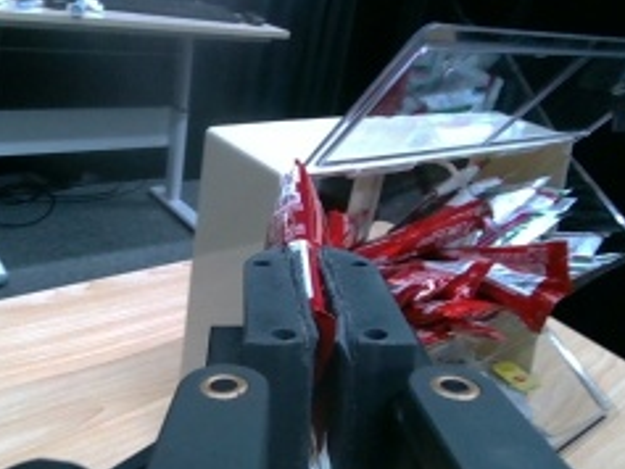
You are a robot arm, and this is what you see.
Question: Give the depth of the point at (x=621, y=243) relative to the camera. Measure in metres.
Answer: 0.405

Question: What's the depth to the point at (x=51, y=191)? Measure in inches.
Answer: 81.9

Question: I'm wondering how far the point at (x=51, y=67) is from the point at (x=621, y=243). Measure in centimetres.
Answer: 191.4

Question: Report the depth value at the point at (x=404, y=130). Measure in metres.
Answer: 0.264

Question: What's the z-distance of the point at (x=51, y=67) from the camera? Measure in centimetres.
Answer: 187.1

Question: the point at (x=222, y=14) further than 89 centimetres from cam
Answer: yes

